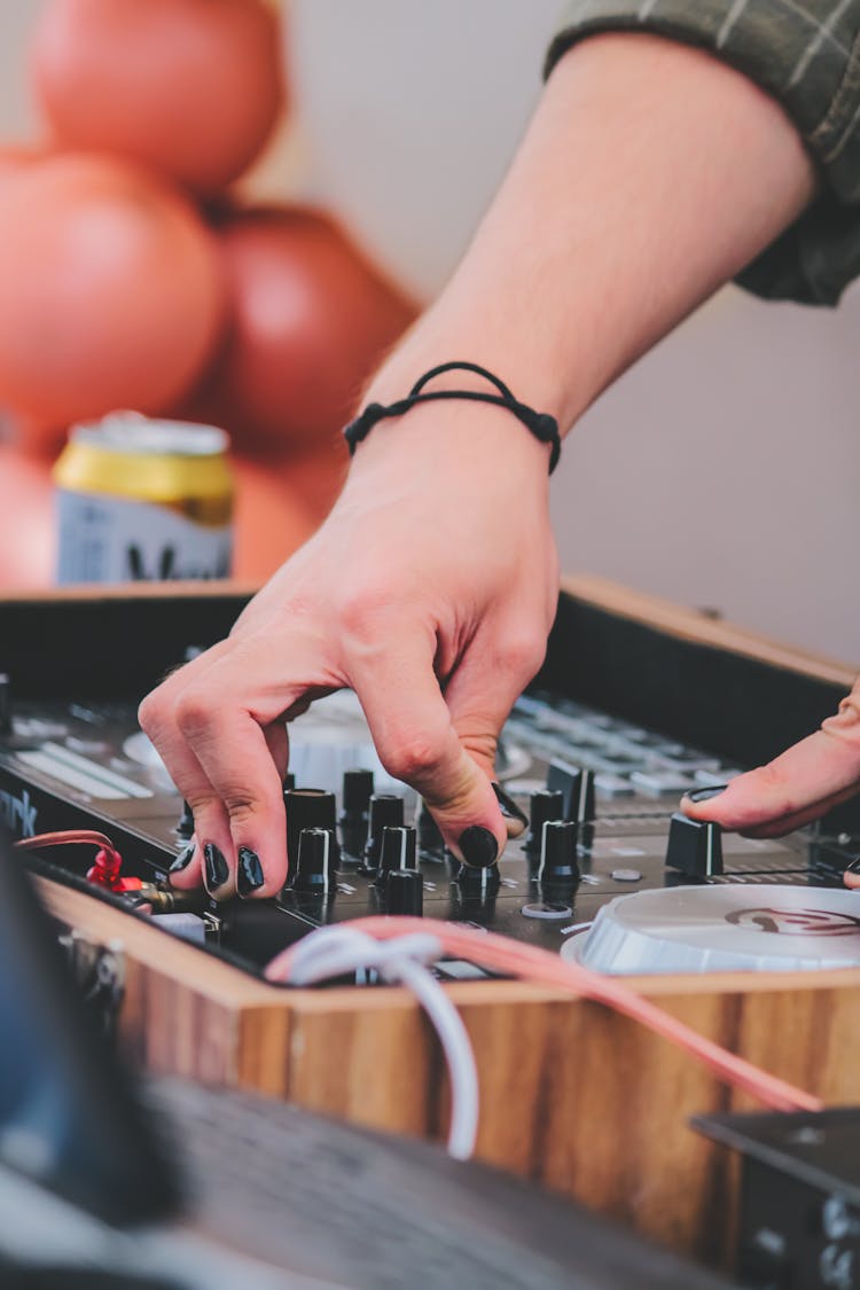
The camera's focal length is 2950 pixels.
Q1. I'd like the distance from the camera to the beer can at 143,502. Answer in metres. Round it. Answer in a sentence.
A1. Measured from the camera, the beer can at 143,502 is 1.11 m away.

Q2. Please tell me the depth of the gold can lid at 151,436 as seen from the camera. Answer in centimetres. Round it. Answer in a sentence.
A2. The gold can lid at 151,436 has a depth from the camera of 118 cm.

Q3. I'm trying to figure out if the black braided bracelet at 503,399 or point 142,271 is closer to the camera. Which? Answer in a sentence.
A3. Comparing how far the black braided bracelet at 503,399 and point 142,271 are from the camera, the nearer is the black braided bracelet at 503,399.

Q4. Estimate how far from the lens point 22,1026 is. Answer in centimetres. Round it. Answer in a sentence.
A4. The depth of point 22,1026 is 52 cm.

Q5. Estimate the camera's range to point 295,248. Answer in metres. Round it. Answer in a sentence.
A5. Relative to the camera, point 295,248 sits at a depth of 1.59 m.

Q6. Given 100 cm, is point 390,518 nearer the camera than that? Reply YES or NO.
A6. YES

